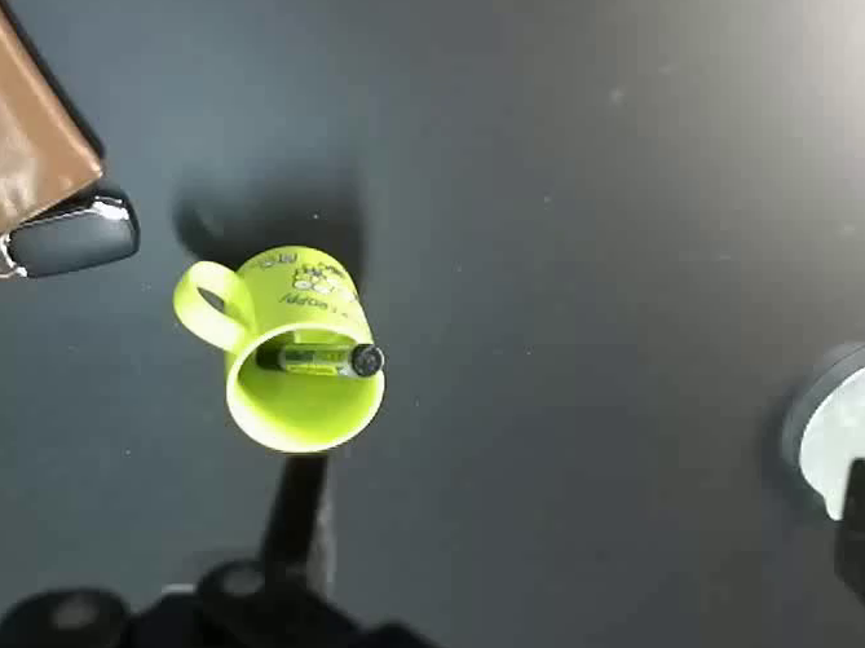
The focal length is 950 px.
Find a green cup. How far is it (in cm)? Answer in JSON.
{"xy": [286, 295], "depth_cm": 53.2}
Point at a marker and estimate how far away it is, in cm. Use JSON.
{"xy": [343, 360], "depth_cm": 52.3}
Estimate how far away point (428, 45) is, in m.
0.528
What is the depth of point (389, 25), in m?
0.518
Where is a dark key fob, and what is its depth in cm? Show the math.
Position in the image: (84, 234)
Endpoints: (6, 255), (136, 219)
Apparent span = √((136 − 6)² + (255 − 219)²) = 135 px
Real span ≈ 7.5 cm
Distance from the camera = focal length × real span ÷ apparent span = 950 × 7.5 ÷ 135 = 52.8 cm
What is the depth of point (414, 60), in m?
0.532
